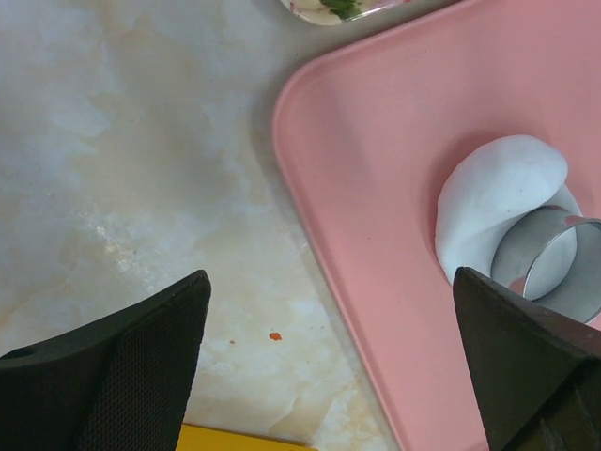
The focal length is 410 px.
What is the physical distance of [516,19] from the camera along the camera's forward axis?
19.5 centimetres

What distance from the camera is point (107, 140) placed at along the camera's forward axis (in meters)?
0.18

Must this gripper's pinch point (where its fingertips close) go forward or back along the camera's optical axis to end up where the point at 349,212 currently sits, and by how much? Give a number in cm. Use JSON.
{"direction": "forward", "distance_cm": 6.3}

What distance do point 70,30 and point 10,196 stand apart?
0.07 metres

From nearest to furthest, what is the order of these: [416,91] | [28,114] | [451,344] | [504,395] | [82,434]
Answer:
[82,434] < [504,395] < [28,114] < [416,91] < [451,344]

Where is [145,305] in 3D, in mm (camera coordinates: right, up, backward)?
(-41, -21, -111)

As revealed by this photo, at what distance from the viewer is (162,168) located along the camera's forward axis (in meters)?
0.19

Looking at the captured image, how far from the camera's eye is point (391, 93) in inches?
7.69

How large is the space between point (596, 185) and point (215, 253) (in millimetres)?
232

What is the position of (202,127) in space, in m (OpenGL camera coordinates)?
(-0.043, 0.044, -0.185)

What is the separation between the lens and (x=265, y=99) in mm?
186

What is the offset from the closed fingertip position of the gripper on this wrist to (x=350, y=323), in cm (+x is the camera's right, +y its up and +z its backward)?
(1.7, -3.7, -8.3)

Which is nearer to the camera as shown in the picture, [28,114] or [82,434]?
[82,434]

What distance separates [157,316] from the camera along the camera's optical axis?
107mm

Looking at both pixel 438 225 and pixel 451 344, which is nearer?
pixel 438 225

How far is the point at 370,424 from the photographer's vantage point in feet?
0.87

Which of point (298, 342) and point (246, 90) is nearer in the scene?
point (246, 90)

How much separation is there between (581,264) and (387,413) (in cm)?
15.6

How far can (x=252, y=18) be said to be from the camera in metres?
0.17

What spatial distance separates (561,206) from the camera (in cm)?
22.5

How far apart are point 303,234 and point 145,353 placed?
0.12 metres

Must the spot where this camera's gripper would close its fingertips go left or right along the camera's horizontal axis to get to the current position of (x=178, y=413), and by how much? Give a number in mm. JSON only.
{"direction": "left", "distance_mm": 48}

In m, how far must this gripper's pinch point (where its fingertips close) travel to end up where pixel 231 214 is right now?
0.07

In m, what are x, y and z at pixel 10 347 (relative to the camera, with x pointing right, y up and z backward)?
(-0.136, -0.058, -0.202)

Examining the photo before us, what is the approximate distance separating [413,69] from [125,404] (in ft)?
0.59

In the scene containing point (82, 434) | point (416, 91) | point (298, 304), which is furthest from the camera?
point (298, 304)

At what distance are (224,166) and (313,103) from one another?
0.05m
